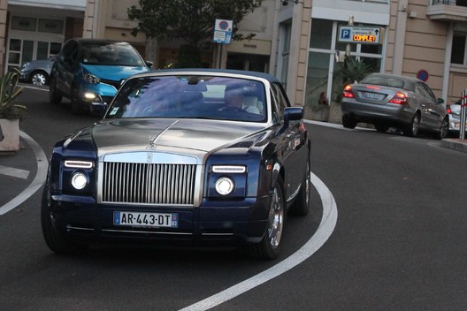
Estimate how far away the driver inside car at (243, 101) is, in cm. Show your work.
Opposite edges: (224, 100), (258, 100)
True size ≈ 31.8 cm
Apparent size = 258 - 224 = 34 px
Focal length ≈ 1040 px
Distance from the camera = focal length * true size / apparent size = 1040 * 31.8 / 34 = 972.7 cm
